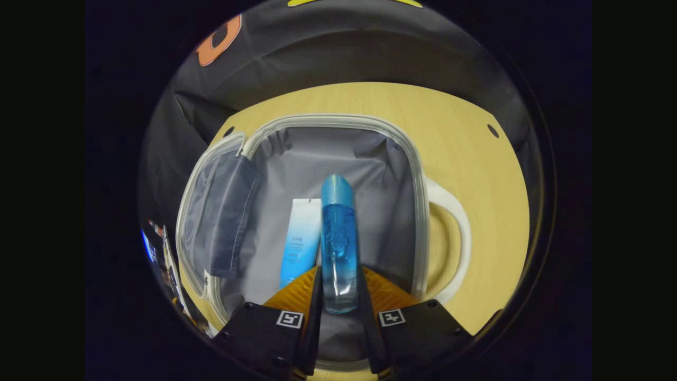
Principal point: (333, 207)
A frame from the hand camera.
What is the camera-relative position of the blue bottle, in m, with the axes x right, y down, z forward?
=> (0.004, 0.025, 0.155)
